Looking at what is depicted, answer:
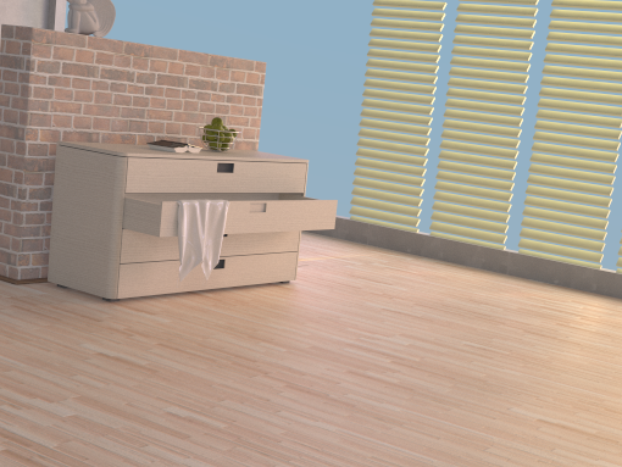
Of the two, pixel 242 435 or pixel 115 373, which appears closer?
pixel 242 435

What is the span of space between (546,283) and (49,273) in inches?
115

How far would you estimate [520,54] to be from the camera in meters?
6.38

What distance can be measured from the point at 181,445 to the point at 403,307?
2338mm

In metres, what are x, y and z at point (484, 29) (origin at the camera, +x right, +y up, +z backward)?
(1.05, 1.23, -6.53)

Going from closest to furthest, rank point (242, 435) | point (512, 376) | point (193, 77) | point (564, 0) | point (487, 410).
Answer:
point (242, 435) → point (487, 410) → point (512, 376) → point (193, 77) → point (564, 0)

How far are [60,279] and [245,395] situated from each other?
5.20 feet

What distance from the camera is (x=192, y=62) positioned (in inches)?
206

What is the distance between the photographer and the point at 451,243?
21.9 feet

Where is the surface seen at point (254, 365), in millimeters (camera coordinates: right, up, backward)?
(-192, -451, -3720)

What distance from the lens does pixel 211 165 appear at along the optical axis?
478 centimetres

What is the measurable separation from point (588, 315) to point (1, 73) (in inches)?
116

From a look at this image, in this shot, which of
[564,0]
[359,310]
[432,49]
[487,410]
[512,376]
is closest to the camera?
[487,410]

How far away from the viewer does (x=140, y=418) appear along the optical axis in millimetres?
3024

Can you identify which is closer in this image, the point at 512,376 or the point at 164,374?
the point at 164,374

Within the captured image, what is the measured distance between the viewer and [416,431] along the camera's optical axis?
3.14 metres

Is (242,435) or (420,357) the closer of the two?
(242,435)

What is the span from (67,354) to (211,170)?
1.39 metres

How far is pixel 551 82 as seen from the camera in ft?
20.5

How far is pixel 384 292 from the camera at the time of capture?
213 inches

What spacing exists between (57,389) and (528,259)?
12.2 ft

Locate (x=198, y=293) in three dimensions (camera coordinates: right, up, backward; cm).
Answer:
(-50, -27, -488)

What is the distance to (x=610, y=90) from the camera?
601 centimetres
